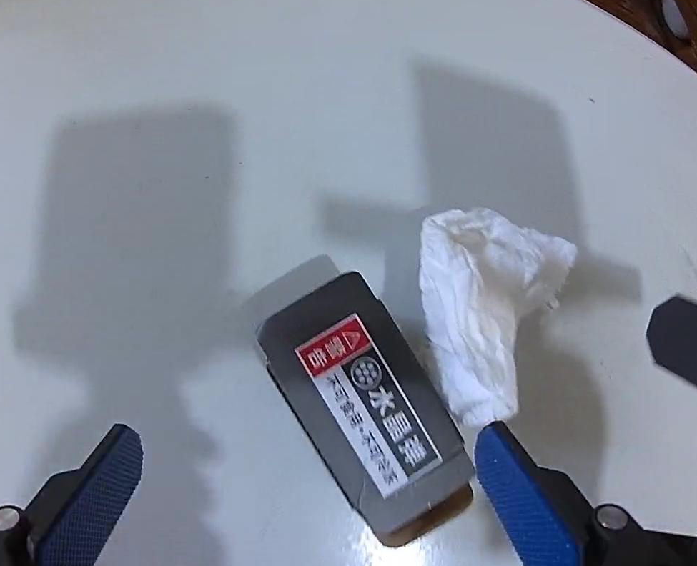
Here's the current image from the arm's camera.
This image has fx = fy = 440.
Report the point-to-point distance between the white oval table @ column 240, row 61 and the spot at pixel column 239, row 474. [inches] 8.2
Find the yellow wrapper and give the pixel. not in frame
How far is the spot at pixel column 555, row 459 from where the picture was taken, in inches? 7.6
